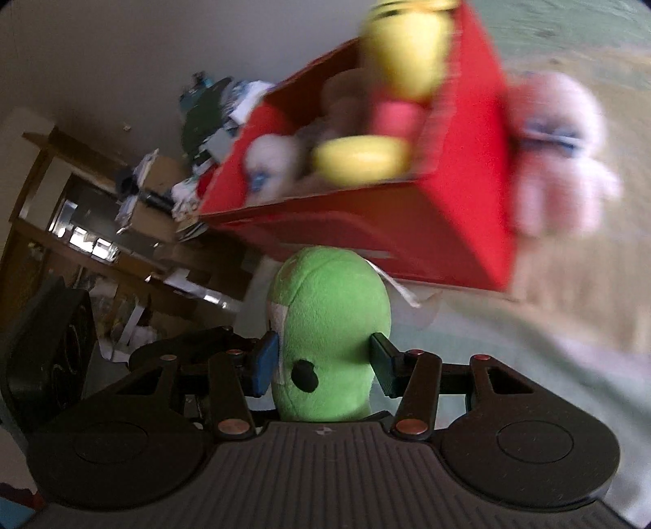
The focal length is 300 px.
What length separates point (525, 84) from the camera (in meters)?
0.156

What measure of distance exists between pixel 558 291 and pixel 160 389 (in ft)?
0.728

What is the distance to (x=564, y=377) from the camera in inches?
5.51

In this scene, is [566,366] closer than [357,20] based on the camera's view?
Yes

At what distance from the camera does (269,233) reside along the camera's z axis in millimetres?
276

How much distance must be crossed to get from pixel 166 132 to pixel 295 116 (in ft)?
4.169

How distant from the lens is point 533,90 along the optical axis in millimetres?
149

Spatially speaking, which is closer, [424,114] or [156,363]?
[156,363]

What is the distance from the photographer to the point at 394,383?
0.095m

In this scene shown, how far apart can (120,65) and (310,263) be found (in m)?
1.306

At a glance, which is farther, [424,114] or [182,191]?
[182,191]

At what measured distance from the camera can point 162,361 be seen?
79mm

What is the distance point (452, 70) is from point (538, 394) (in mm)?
158

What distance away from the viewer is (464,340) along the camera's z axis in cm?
20.5

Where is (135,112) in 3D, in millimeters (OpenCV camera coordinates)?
(-941, -758, 1117)

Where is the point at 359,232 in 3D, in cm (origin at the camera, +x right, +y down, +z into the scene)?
(1.9, -2.3, 19.7)

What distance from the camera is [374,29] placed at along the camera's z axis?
144 millimetres

